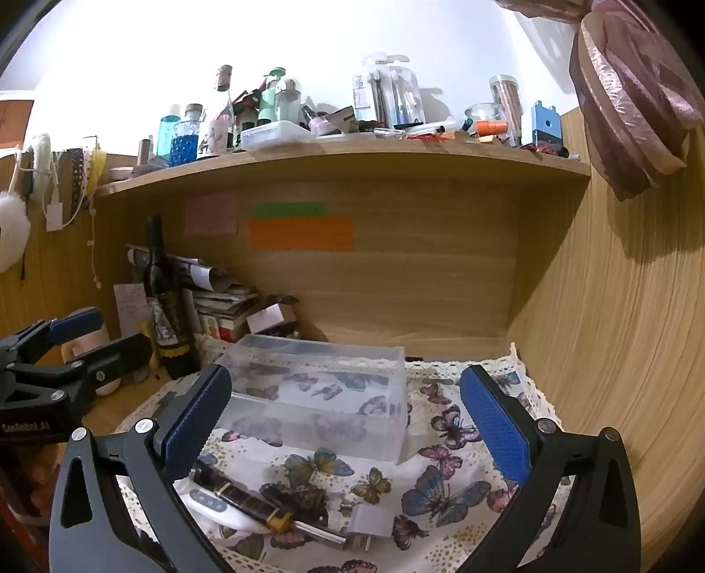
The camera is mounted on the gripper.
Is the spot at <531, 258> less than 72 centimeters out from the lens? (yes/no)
yes

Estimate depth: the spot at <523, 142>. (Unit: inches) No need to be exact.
11

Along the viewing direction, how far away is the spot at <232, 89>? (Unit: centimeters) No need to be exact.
45

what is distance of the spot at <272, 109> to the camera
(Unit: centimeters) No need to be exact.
37

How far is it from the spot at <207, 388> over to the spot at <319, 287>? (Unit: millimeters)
441

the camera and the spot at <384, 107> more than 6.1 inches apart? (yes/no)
yes

